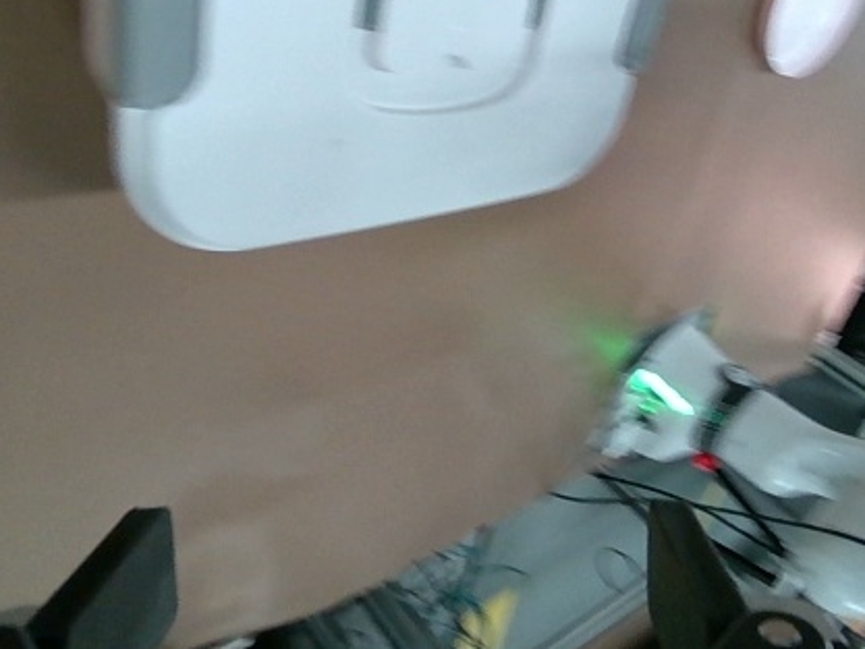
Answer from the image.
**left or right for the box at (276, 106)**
To center on the box at (276, 106), the arm must translate left.

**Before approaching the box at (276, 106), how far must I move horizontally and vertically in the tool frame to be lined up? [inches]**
The sideways and vertical offset from the gripper's axis to the box at (276, 106) is 3.1 in left and 3.7 in up.

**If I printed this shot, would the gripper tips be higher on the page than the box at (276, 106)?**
No.

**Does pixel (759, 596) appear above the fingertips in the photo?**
No.

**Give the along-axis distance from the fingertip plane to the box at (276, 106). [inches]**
The approach depth from the fingertips to the box at (276, 106) is about 8.8 in.

